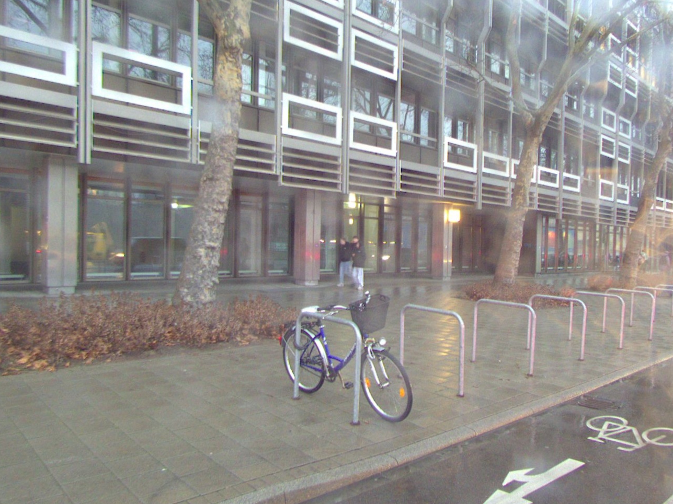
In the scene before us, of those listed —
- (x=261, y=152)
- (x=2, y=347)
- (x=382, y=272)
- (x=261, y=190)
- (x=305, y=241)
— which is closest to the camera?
(x=2, y=347)

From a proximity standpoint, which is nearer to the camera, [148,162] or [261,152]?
[148,162]

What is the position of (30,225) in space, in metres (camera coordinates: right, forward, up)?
(-8.21, 14.12, 0.69)

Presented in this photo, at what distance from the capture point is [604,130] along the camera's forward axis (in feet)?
96.4

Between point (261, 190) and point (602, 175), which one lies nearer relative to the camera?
point (261, 190)

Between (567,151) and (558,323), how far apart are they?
71.5ft

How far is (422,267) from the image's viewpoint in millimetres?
25625

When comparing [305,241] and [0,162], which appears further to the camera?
[305,241]

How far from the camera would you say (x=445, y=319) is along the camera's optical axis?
10.6 m

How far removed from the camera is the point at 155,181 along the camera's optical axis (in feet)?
53.9

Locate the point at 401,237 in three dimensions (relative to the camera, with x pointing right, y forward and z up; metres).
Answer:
(3.04, 24.05, 0.66)

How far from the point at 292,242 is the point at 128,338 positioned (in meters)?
13.3

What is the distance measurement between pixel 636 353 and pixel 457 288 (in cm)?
986

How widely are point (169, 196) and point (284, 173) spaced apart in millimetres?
4370

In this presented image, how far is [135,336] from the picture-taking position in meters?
7.22

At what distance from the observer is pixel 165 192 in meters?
16.6

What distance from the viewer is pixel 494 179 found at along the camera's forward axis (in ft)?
71.1

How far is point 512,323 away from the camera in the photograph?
10464 mm

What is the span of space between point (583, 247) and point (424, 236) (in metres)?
11.7

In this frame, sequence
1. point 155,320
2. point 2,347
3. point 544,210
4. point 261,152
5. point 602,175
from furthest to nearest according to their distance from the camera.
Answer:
point 602,175 → point 544,210 → point 261,152 → point 155,320 → point 2,347

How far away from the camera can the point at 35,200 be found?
14.1 meters

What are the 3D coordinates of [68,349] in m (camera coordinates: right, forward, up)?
(-3.20, 6.28, -1.13)

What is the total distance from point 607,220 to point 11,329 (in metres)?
30.9
